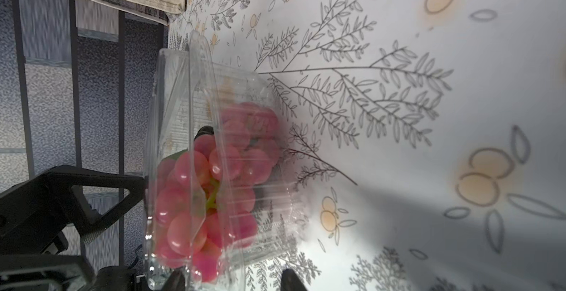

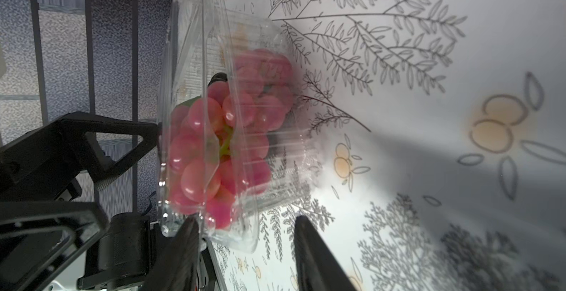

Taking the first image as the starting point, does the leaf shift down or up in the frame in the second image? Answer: up
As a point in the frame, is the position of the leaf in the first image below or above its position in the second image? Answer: below
